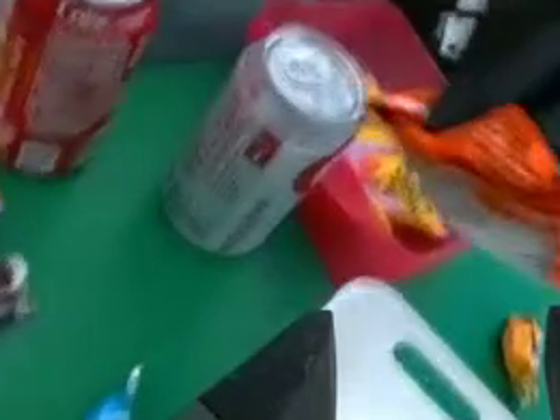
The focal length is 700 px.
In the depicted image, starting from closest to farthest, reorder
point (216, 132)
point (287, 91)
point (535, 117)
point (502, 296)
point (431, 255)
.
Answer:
point (535, 117)
point (287, 91)
point (216, 132)
point (431, 255)
point (502, 296)

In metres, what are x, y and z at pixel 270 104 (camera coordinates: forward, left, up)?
(0.311, 0.003, 0.046)

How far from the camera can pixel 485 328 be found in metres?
0.468

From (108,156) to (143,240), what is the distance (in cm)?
5.4

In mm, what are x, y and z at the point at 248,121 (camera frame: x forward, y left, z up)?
(319, 13, 39)

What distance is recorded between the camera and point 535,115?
0.175 m

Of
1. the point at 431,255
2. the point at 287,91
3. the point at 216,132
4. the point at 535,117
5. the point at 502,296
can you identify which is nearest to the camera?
the point at 535,117

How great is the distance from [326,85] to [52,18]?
11.7cm

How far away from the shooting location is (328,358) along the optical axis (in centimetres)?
9.3

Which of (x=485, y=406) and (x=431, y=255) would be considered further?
(x=431, y=255)

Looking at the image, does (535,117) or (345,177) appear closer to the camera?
(535,117)

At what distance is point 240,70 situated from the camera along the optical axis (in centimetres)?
32.5

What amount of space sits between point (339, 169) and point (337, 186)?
0.011m

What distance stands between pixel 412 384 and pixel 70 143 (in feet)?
0.670

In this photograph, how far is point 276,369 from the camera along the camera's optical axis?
3.27 inches

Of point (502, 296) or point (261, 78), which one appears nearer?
point (261, 78)

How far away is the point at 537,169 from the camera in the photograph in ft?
0.584

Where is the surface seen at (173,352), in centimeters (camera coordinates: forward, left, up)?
(35.6, 5.2, -7.1)

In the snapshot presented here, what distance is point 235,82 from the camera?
0.326m

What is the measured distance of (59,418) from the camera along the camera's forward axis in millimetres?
315

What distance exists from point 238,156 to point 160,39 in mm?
138

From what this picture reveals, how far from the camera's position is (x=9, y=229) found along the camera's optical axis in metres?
0.352

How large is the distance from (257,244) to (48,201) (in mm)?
109
